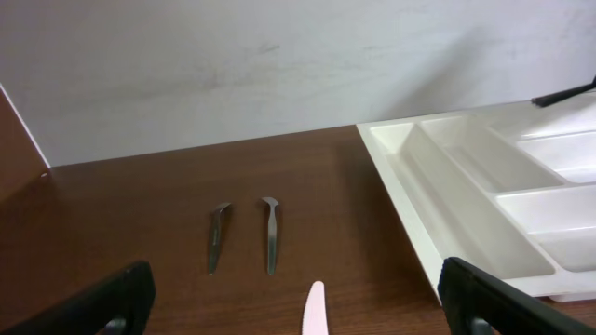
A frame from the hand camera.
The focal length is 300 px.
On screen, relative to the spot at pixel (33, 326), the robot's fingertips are higher.
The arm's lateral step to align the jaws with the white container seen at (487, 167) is 26 centimetres to the right.
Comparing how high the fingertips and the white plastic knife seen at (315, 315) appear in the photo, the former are higher.
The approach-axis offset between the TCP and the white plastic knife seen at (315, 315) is 11 centimetres.
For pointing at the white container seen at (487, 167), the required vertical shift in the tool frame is down.
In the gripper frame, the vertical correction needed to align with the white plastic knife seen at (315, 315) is 16 centimetres down.
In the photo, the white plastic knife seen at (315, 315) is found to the right of the gripper.
